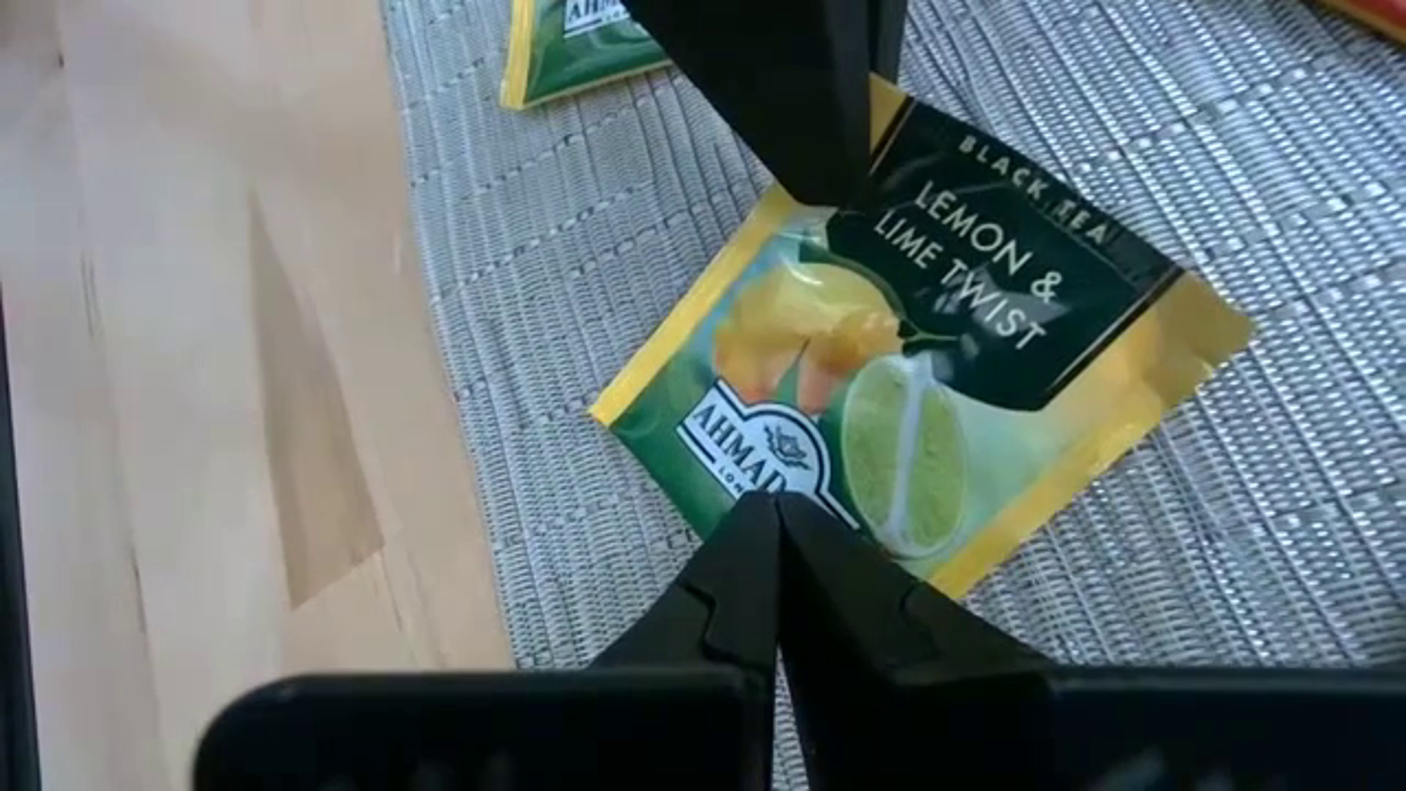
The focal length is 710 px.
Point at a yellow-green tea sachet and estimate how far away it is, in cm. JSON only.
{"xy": [930, 343], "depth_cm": 10.0}
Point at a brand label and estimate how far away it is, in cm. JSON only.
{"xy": [759, 447], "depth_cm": 10.7}
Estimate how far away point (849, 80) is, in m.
0.092
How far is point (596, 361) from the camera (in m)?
0.126
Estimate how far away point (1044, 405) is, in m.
0.093
